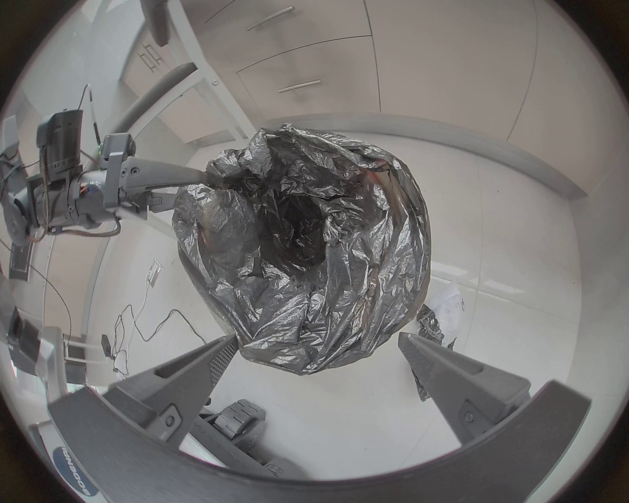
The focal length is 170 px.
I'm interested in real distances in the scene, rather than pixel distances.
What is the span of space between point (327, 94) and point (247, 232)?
50.9 centimetres

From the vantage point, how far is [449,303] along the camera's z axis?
9.12 inches

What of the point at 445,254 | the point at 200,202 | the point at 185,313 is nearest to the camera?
the point at 200,202

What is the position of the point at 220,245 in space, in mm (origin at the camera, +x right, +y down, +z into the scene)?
(-94, -6, 157)

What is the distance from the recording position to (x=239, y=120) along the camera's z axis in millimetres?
335

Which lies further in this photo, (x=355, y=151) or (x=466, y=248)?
(x=466, y=248)

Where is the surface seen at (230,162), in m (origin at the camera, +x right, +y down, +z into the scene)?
(-0.091, -0.095, 0.159)

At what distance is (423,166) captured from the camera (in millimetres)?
418

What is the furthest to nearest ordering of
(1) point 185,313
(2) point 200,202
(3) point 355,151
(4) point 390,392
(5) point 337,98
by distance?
(1) point 185,313 > (5) point 337,98 > (4) point 390,392 > (2) point 200,202 > (3) point 355,151

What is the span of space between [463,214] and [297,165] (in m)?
0.43

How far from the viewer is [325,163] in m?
0.14

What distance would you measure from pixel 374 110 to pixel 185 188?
0.53 metres

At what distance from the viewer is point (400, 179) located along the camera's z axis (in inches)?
3.50

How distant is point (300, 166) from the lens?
6.67 inches

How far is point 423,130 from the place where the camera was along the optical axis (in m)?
0.42

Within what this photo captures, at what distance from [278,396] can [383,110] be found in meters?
0.80

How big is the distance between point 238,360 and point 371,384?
329 millimetres

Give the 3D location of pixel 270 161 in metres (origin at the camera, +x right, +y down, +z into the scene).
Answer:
(-0.046, -0.093, 0.162)

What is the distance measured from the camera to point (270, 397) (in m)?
0.32

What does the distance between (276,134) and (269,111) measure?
567mm

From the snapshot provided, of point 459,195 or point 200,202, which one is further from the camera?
point 459,195

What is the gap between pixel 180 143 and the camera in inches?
33.24

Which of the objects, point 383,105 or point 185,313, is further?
point 185,313
